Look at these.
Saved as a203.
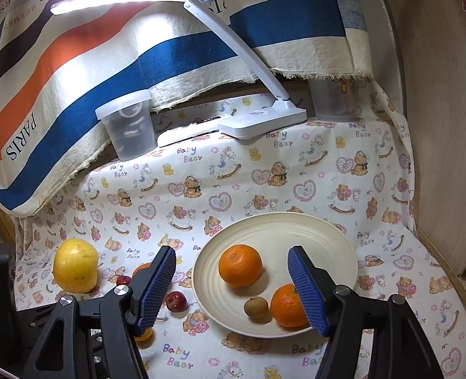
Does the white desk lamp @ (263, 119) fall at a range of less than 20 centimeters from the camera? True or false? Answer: False
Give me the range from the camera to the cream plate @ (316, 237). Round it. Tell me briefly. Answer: The camera is 26 centimeters from the cream plate @ (316, 237).
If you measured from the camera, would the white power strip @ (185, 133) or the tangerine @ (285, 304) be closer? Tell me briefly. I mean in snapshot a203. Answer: The tangerine sits closer.
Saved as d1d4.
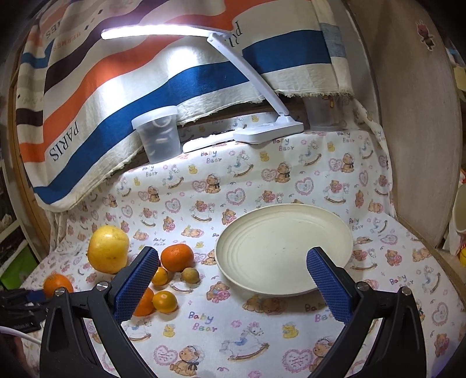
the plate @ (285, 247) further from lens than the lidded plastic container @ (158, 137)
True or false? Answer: False
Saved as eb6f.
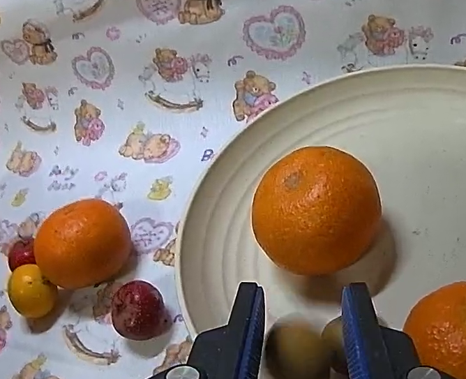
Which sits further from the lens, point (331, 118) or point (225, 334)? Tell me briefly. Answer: My answer is point (331, 118).
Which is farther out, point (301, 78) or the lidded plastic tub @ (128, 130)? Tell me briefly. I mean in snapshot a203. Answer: The more distant is point (301, 78).
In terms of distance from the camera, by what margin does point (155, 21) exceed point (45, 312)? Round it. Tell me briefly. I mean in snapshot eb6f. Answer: That's about 5 centimeters.
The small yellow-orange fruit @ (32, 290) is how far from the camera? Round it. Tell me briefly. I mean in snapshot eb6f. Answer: That's 19 centimeters.
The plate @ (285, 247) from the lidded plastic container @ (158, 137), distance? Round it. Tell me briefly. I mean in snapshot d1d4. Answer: 31 centimeters or so.
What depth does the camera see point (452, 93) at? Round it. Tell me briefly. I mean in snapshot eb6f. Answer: 20 centimeters from the camera.
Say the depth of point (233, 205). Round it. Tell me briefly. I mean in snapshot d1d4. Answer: Around 34 centimeters.
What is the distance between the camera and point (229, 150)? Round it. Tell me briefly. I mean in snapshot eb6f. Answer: Around 21 centimeters.
